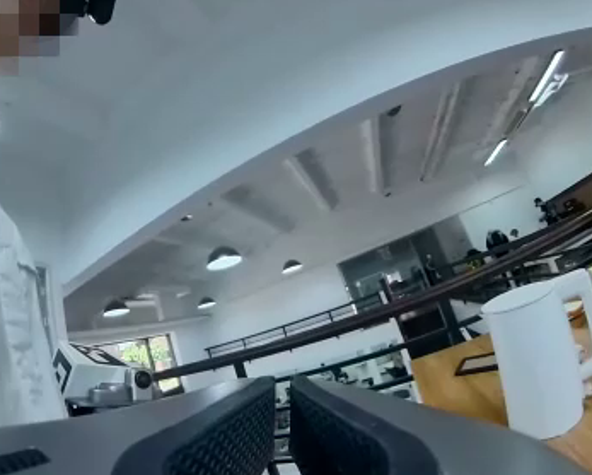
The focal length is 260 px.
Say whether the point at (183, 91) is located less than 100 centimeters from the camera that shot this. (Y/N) N
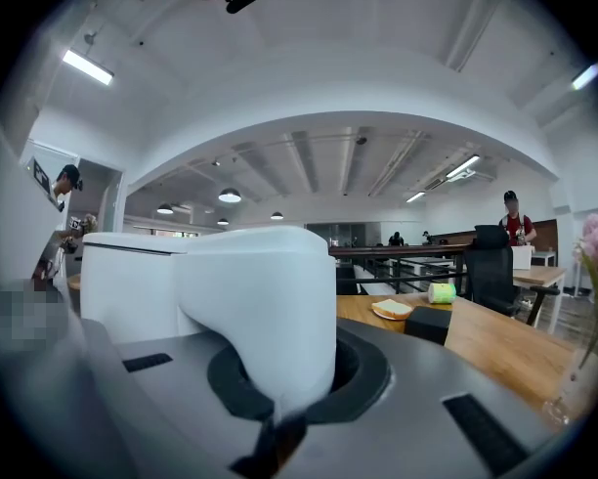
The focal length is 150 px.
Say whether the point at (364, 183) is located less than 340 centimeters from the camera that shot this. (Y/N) N
